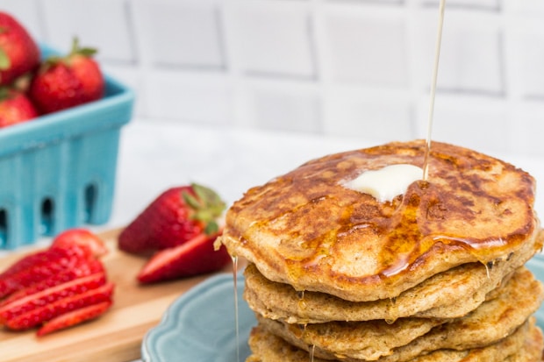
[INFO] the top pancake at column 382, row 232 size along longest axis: 114 mm
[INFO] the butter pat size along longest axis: 29 mm
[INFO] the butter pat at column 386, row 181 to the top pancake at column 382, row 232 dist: 30 mm
